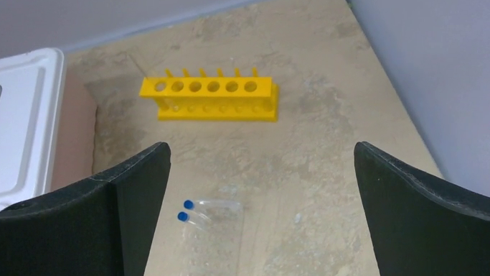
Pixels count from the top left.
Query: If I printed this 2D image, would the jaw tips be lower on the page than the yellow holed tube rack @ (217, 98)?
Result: Yes.
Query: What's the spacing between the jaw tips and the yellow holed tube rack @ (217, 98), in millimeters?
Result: Around 400 millimeters.
